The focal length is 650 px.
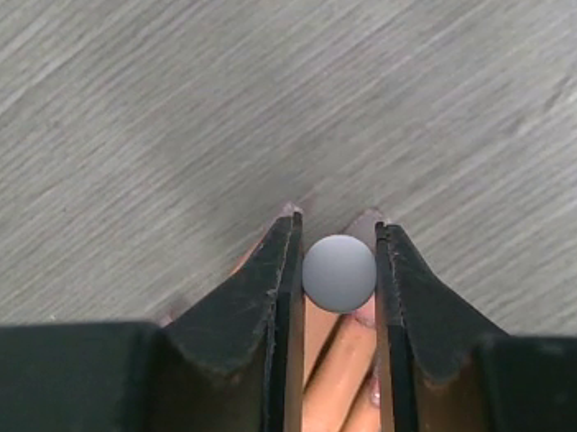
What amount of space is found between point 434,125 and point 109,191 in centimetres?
11.1

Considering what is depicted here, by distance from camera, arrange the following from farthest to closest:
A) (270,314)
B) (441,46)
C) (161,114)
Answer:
(161,114), (441,46), (270,314)

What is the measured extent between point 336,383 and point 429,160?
7.5 cm

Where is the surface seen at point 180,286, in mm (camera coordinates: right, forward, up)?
(-36, 225, -23)

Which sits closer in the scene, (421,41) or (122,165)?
(421,41)

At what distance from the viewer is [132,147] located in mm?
220

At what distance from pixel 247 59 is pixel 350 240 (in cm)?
9.9

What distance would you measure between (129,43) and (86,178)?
0.157 ft

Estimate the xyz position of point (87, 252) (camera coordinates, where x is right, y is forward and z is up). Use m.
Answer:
(-0.068, 0.230, -0.012)

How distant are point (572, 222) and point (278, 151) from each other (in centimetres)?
9.6

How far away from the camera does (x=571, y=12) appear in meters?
0.18

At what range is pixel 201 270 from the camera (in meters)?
0.22

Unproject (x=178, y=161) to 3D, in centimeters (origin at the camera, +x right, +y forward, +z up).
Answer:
(-3.6, 21.8, 1.8)

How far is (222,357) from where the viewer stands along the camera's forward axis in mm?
75

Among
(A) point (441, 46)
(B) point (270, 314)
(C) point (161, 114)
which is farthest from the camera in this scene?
(C) point (161, 114)

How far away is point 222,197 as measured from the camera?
0.22 meters

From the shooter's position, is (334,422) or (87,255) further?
(87,255)

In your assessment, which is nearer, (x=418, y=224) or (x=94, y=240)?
(x=418, y=224)

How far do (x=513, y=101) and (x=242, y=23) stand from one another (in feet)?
0.29

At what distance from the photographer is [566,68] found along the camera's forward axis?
0.19 metres

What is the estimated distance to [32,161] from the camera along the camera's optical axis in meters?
0.23

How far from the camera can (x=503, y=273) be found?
0.20 m

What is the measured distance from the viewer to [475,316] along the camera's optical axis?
0.09 metres
